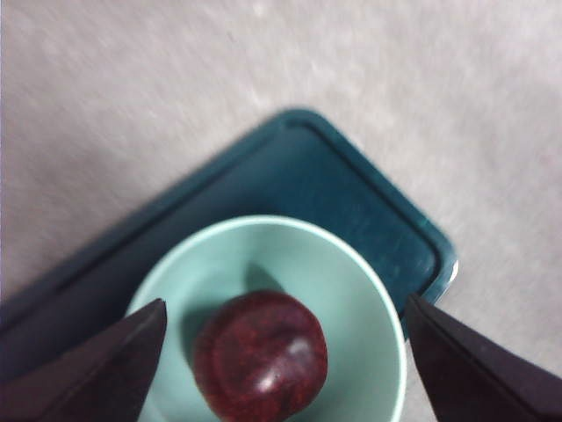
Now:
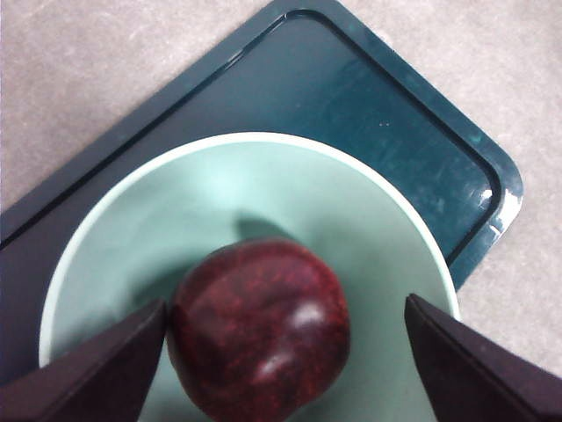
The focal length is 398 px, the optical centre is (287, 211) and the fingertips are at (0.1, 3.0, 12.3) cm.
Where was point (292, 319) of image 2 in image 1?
[290, 347]
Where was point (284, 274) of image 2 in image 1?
[284, 316]
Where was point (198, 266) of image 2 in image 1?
[227, 311]
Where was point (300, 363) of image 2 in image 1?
[294, 379]
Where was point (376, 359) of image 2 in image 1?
[346, 386]
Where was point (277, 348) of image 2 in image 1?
[280, 367]
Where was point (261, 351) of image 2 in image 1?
[268, 368]
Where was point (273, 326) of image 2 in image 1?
[277, 352]
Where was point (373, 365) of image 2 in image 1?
[344, 391]
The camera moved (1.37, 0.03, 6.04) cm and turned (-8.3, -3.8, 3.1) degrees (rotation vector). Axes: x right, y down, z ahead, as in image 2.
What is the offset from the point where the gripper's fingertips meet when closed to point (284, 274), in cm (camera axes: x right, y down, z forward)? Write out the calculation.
In image 1: (284, 316)
Lens distortion: small
With the camera's turn undone = (284, 316) rotated by (8.3, 3.8, -3.1) degrees = (314, 256)
Disparity in x = 314 - 284 = 30 px
Pixels from centre = 314 - 287 = 27 px
Depth = (focal length * move right - pixels from centre * move ahead) / disparity = (398 * 1.37 - 27 * 6.04) / 30 = (545.26 - 163.08) / 30 = 382.18 / 30 = 12.7 cm
Right of the camera = (x - centre x) * depth / focal length = (284 - 287) * 12.7 / 398 = -0.1 cm
Down from the camera = (y - centre y) * depth / focal length = (274 - 211) * 12.7 / 398 = 2.0 cm
Offset = (right, down, depth) - fingertips = (-0.1, 2.0, 12.7) - (0.1, 3.0, 12.3) = (-0.2, -1.0, 0.4) cm
Between the fingers? maybe
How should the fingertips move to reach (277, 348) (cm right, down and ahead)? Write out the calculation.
In image 1: (280, 367)
Lens distortion: small
With the camera's turn undone = (280, 367) rotated by (8.3, 3.8, -3.1) degrees = (313, 303)
Disparity in y = 303 - 348 = -45 px
Pixels from centre = 303 - 211 = 92 px
Depth = (focal length * move down - pixels from centre * move ahead) / disparity = (398 * 0.03 - 92 * 6.04) / (-45) = (11.94 - 555.68) / (-45) = -543.74 / (-45) = 12.1 cm
Right of the camera = (x - centre x) * depth / focal length = (277 - 287) * 12.1 / 398 = -0.3 cm
Down from the camera = (y - centre y) * depth / focal length = (348 - 211) * 12.1 / 398 = 4.2 cm
Offset = (right, down, depth) - fingertips = (-0.3, 4.2, 12.1) - (0.1, 3.0, 12.3) = (-0.4, 1.2, -0.2) cm
Between the fingers? maybe
